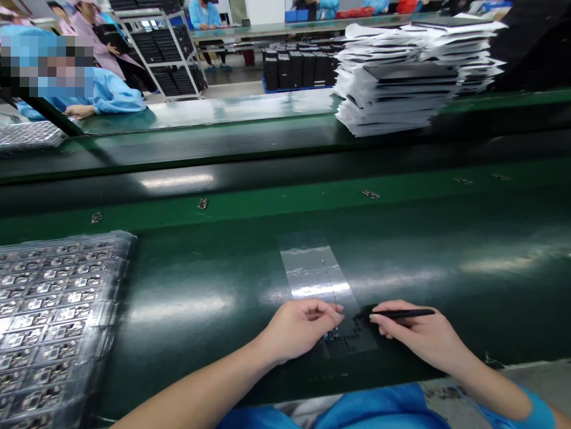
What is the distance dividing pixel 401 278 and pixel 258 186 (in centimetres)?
43.8

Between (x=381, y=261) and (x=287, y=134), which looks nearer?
(x=381, y=261)

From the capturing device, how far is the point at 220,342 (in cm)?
29.8

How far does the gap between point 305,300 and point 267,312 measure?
0.285ft

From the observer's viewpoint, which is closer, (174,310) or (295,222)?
(174,310)

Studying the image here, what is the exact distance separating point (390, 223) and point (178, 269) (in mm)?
479

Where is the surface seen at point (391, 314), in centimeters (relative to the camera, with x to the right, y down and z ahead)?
(15.1, 18.9, 27.8)

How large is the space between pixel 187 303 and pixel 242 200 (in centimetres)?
32.1

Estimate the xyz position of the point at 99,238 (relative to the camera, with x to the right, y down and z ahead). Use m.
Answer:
(-0.398, 0.067, 0.382)

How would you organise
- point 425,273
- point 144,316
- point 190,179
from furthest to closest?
1. point 190,179
2. point 425,273
3. point 144,316

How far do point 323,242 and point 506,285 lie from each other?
0.328 meters

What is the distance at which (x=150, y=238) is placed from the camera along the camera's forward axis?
0.423 metres

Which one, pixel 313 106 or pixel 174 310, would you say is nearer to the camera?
pixel 174 310

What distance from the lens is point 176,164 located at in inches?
25.13

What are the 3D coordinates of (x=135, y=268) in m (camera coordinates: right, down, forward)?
(-0.312, 0.147, 0.374)

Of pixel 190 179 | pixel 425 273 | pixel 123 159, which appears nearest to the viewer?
pixel 425 273

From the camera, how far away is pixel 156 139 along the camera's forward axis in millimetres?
750

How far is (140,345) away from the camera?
0.294 metres

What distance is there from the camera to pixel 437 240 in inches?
16.57

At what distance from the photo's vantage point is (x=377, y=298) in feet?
1.124

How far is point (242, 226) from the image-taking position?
0.444m

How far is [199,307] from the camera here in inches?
12.86

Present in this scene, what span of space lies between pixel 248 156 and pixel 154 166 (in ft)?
1.083
